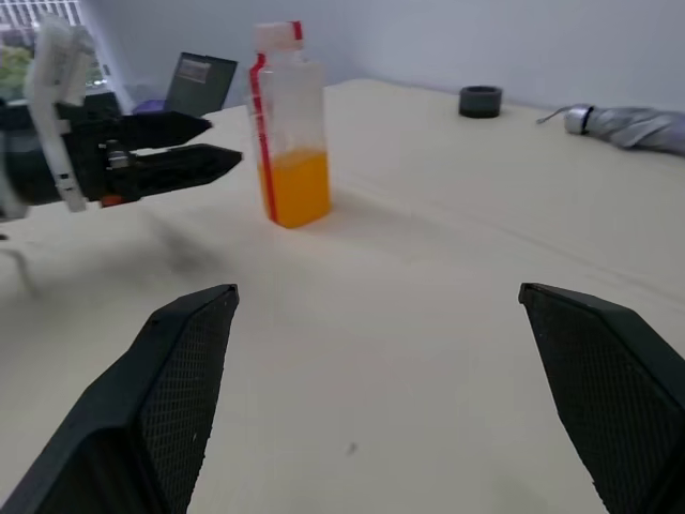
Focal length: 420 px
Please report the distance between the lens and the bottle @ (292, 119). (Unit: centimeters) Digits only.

35.1

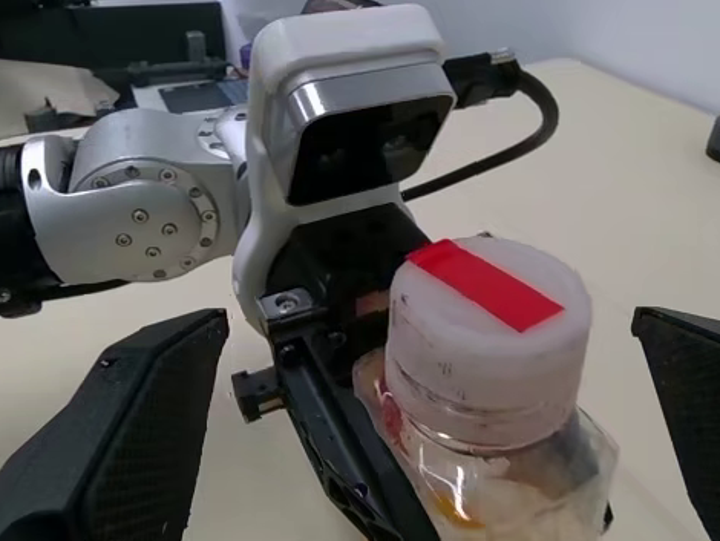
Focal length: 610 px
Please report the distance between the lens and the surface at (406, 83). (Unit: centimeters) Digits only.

14.2

